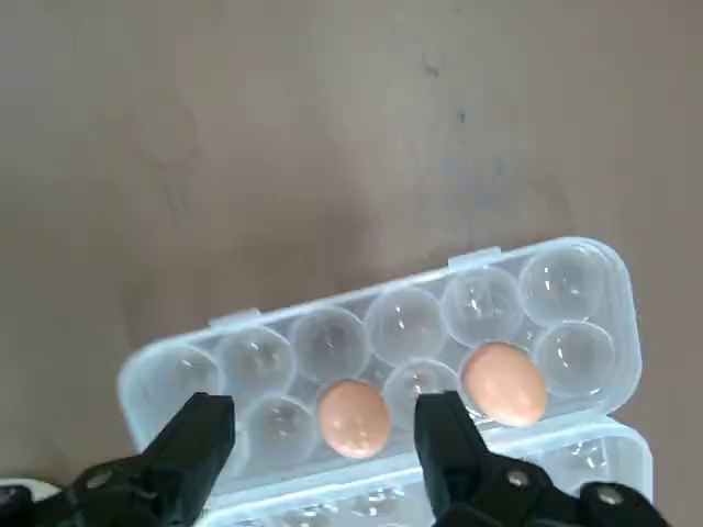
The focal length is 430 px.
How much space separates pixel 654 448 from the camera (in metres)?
0.292

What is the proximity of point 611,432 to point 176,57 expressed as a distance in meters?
0.352

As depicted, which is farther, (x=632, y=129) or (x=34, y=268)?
(x=34, y=268)

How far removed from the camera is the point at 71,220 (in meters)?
0.276

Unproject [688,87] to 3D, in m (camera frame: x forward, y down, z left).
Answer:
(0.256, -0.110, -0.202)

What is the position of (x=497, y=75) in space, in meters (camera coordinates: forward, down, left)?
(0.257, -0.118, -0.087)

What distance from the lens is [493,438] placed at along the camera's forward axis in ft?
0.850

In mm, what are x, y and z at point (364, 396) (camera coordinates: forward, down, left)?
(255, 77, -6)

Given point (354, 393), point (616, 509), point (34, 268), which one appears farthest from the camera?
point (34, 268)

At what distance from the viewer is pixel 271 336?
0.261 meters

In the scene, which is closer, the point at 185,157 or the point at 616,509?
the point at 616,509

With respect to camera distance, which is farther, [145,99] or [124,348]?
[124,348]

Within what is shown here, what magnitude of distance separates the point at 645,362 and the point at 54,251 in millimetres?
402

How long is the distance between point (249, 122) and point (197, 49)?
5.3 cm

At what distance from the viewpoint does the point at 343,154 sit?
0.875 feet

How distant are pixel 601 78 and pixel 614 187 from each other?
2.62 inches

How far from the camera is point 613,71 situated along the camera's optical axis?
25.5cm

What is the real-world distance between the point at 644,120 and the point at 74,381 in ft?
1.352

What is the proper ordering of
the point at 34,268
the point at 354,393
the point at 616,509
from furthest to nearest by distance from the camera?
1. the point at 34,268
2. the point at 354,393
3. the point at 616,509

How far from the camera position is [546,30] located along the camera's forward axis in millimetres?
253

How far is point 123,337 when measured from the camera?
0.944 ft

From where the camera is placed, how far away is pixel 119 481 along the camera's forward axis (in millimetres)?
88

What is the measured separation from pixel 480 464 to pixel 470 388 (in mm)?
171
